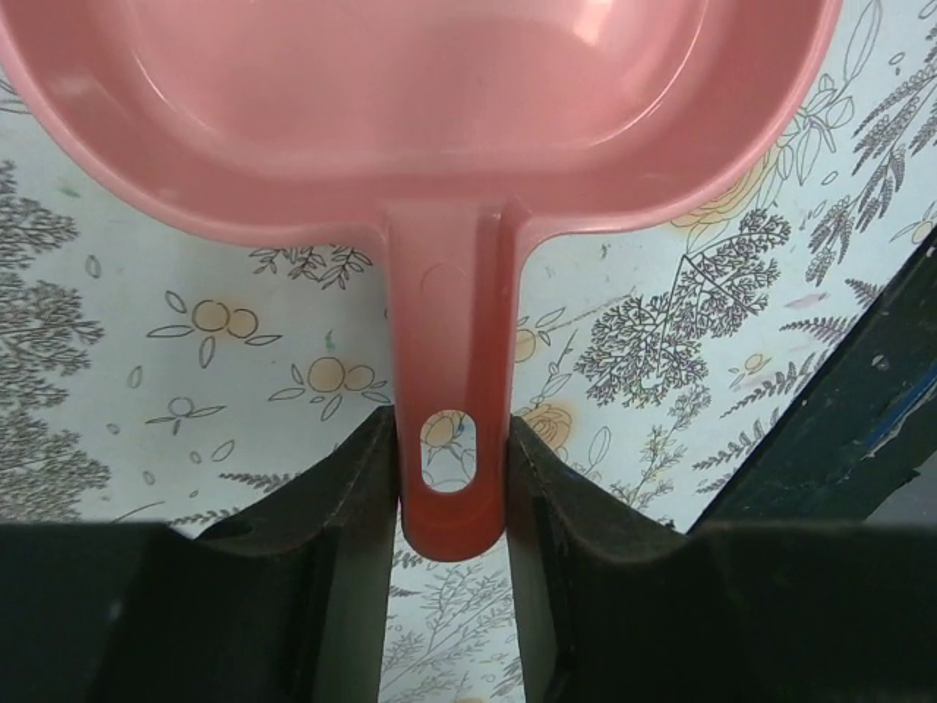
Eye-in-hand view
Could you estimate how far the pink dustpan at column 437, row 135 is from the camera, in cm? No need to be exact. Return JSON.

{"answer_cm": 12}

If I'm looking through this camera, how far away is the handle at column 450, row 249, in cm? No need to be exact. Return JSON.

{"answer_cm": 11}

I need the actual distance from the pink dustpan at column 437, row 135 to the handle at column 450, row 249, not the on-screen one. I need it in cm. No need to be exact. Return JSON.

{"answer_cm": 3}

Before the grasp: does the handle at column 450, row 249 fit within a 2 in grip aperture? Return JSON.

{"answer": true}

